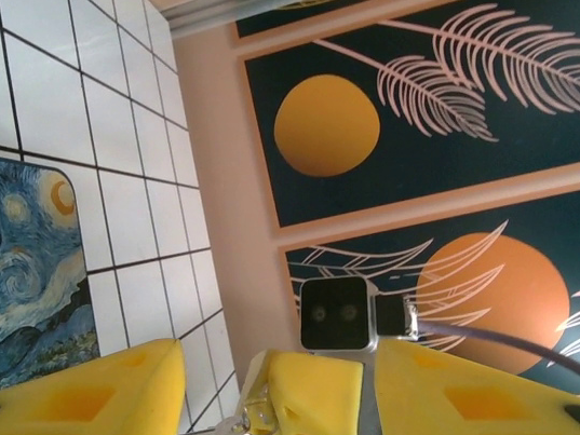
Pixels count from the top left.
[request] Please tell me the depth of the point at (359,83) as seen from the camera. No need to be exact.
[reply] Estimated at 29 in.
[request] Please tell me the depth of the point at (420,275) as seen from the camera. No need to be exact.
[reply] Estimated at 28 in.
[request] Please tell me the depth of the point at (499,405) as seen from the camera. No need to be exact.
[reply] Estimated at 3 in.
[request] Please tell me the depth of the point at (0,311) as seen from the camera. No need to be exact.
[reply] Estimated at 7 in.
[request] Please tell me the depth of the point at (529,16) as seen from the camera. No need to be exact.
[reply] Estimated at 27 in.
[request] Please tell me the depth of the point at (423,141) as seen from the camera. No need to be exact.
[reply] Estimated at 28 in.
